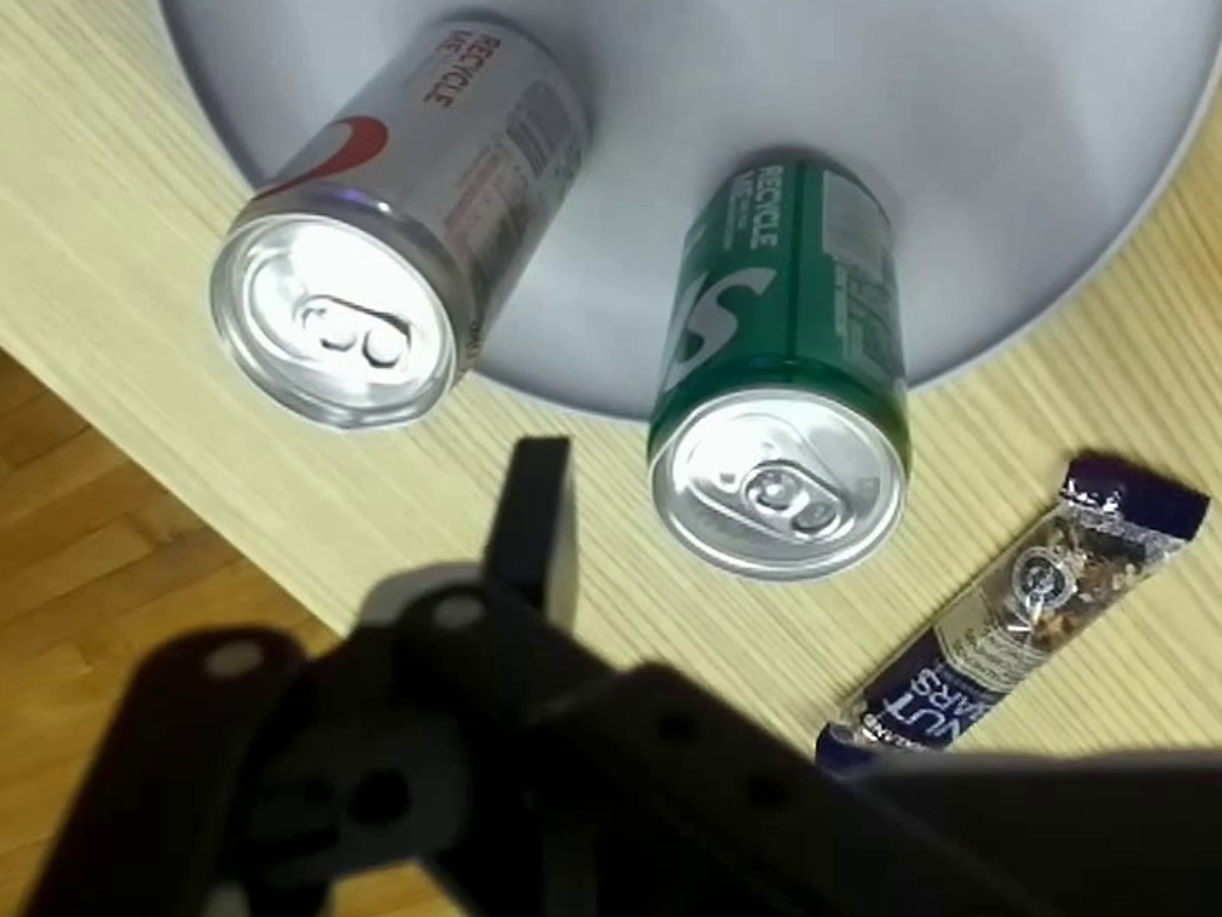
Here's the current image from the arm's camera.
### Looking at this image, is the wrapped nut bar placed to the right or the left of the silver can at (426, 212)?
right

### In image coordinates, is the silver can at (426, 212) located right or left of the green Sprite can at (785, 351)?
left

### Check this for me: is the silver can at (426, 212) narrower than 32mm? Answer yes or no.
no

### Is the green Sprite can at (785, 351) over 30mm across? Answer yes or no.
yes

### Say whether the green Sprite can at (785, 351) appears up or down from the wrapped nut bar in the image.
up

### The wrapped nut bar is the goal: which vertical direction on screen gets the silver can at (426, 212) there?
down

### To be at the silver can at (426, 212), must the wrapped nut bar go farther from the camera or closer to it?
closer

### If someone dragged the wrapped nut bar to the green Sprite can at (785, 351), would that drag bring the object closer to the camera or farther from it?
closer

